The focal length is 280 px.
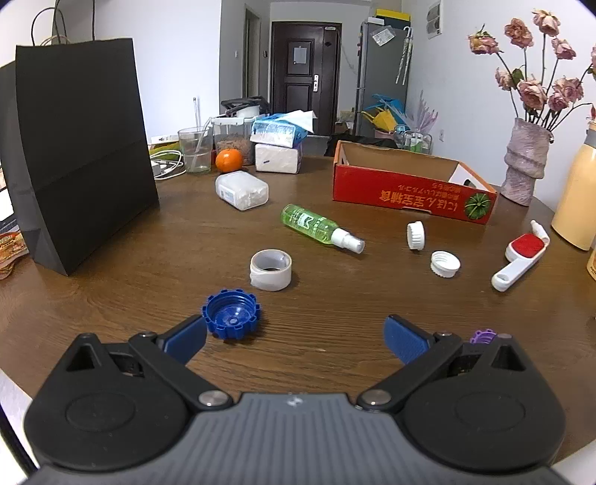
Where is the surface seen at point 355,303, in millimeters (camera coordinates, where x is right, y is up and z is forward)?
(63, -59, 292)

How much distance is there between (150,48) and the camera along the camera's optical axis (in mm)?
2149

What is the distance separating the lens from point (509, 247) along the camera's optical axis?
362 millimetres

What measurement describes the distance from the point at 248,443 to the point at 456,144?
6.505 feet

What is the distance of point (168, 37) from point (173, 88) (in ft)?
2.036

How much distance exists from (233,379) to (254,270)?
0.122 metres

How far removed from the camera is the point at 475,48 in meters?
0.389

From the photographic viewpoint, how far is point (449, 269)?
323 mm

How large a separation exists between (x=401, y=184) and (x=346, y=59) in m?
4.641

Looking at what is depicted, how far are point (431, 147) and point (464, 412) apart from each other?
7.784 feet

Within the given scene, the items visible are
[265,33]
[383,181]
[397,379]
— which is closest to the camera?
[397,379]

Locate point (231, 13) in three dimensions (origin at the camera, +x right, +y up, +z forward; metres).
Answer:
(-0.715, 2.606, 2.204)

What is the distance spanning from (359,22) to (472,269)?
4951 mm

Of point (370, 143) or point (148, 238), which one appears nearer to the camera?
point (148, 238)

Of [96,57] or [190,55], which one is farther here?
[190,55]

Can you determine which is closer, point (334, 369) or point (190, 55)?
point (334, 369)

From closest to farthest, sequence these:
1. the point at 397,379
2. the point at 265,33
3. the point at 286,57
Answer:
the point at 397,379
the point at 265,33
the point at 286,57

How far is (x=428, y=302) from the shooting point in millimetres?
294

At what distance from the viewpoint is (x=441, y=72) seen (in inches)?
64.98

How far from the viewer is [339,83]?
163.09 inches

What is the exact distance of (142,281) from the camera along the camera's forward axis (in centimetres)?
30.3

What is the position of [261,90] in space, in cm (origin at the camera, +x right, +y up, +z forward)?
(-55.2, 252.1, 391.0)

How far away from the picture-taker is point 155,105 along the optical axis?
252.4cm
